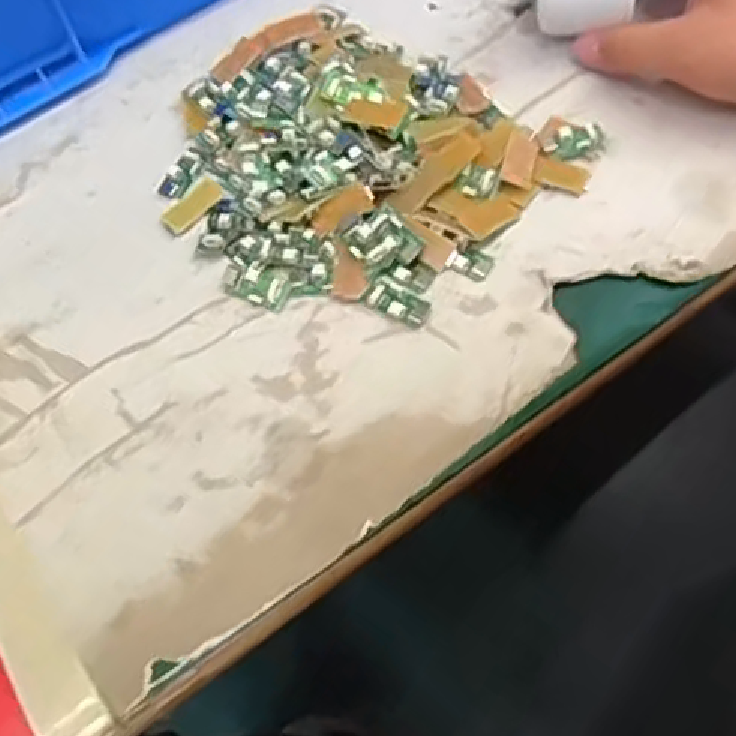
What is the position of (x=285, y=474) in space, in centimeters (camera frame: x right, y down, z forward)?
(-3.4, 4.3, 36.1)

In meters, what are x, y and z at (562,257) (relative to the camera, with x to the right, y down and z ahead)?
(0.090, -0.051, 0.392)

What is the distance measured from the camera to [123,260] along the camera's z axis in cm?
41.4

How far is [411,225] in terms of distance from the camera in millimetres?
397

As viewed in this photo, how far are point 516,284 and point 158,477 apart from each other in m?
0.178

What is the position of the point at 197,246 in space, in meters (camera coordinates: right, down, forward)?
(-0.081, -0.059, 0.411)

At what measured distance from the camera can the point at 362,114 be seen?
0.421 m

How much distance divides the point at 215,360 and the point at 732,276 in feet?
0.771

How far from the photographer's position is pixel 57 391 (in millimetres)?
387

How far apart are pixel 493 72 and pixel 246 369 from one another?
207 mm

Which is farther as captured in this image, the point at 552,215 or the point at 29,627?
the point at 552,215

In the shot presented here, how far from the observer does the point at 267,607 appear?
0.340 meters

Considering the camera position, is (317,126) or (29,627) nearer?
(29,627)

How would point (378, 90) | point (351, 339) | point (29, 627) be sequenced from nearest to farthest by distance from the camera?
point (29, 627)
point (351, 339)
point (378, 90)

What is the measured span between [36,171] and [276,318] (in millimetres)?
157

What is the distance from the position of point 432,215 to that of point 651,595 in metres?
0.218

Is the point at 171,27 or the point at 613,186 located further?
the point at 171,27

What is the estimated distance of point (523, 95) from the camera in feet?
1.445

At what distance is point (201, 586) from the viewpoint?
0.346 meters

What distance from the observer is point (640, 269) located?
383 mm

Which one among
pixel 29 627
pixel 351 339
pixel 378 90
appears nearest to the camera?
pixel 29 627

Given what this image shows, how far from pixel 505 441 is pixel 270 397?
0.336 feet

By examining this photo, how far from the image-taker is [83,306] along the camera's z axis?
0.406 meters
